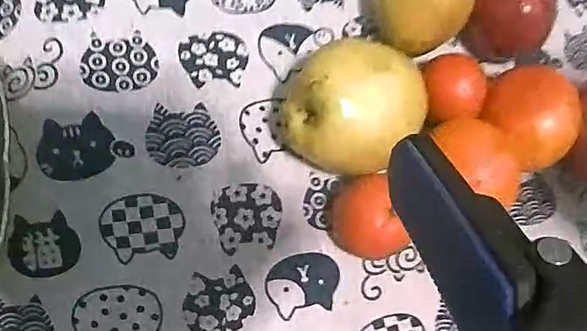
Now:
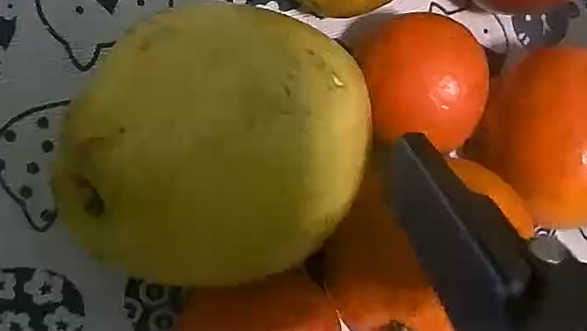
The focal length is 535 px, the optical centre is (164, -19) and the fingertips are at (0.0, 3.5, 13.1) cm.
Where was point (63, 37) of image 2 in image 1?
[272, 66]
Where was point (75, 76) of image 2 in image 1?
[278, 85]
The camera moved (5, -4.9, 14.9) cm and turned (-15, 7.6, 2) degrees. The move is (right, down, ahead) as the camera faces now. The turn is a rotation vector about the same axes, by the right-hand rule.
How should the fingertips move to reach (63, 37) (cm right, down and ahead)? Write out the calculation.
In image 1: (272, 66)
Lens distortion: small
Corrected for the turn = (272, 66) rotated by (15, -7.6, -2) degrees = (199, -78)
Parallax in x = 199 - 63 = 136 px
Pixels from centre = 199 - 164 = 35 px
Depth = (focal length · move right - pixels from centre · move ahead) / parallax = (535 · 5 - 35 · 14.9) / 136 = (2675 - 521.5) / 136 = 2153.5 / 136 = 15.8 cm
Right of the camera = (x - centre x) · depth / focal length = (63 - 164) · 15.8 / 535 = -3.0 cm
Down from the camera = (y - centre y) · depth / focal length = (37 - (-19)) · 15.8 / 535 = 1.7 cm
Offset = (right, down, depth) - fingertips = (-3.0, 1.7, 15.8) - (0.0, 3.5, 13.1) = (-3.0, -1.8, 2.7) cm
Between the fingers? no
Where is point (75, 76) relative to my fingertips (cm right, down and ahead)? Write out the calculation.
In image 1: (278, 85)
Lens distortion: small
Corrected for the turn = (278, 85) rotated by (15, -7.6, -2) degrees = (205, -60)
Parallax in y = -60 - 76 = -136 px
Pixels from centre = -60 - (-19) = -41 px
Depth = (focal length · move down - pixels from centre · move ahead) / parallax = (535 · (-4.9) - (-41) · 14.9) / (-136) = (-2621.5 - (-610.9)) / (-136) = -2010.6 / (-136) = 14.8 cm
Right of the camera = (x - centre x) · depth / focal length = (75 - 164) · 14.8 / 535 = -2.5 cm
Down from the camera = (y - centre y) · depth / focal length = (76 - (-19)) · 14.8 / 535 = 2.6 cm
Offset = (right, down, depth) - fingertips = (-2.5, 2.6, 14.8) - (0.0, 3.5, 13.1) = (-2.5, -0.9, 1.7) cm
Between the fingers? no
